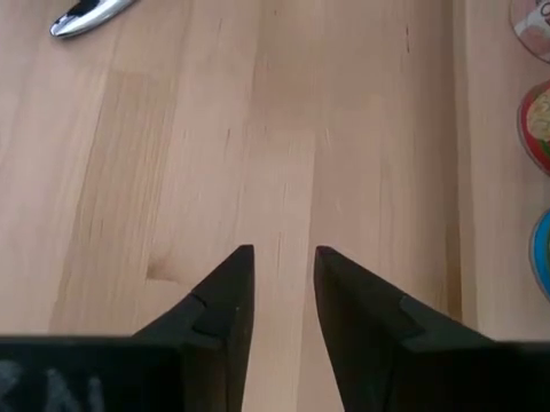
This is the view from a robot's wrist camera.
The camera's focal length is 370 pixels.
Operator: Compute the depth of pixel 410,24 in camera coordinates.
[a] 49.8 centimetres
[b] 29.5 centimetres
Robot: b
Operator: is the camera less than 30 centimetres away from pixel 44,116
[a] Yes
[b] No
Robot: a
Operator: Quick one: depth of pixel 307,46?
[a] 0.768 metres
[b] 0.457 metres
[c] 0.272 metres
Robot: c
